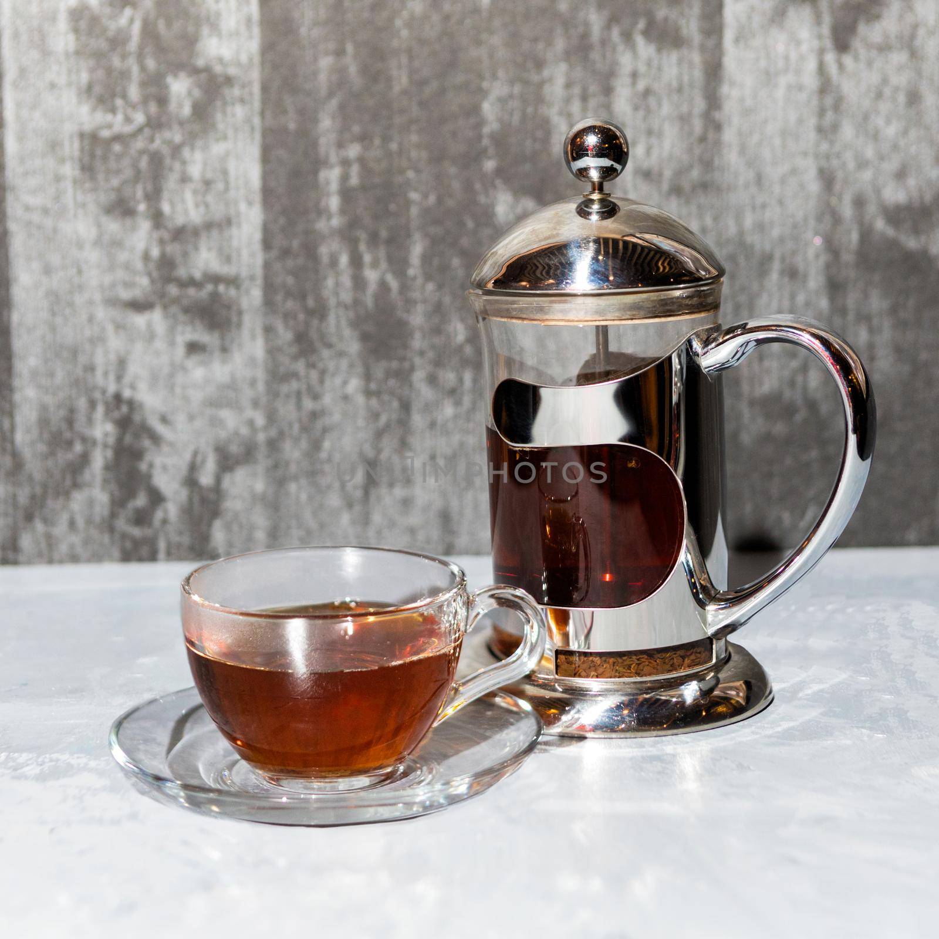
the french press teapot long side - 0.21 m
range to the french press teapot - 0.64 m
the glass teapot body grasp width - 0.08 m
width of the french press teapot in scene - 0.13 m
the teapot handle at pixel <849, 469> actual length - 0.11 m
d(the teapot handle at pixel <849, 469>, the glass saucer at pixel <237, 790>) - 0.23 m
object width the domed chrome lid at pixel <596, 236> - 0.08 m
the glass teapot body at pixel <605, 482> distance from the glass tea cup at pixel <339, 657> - 0.12 m
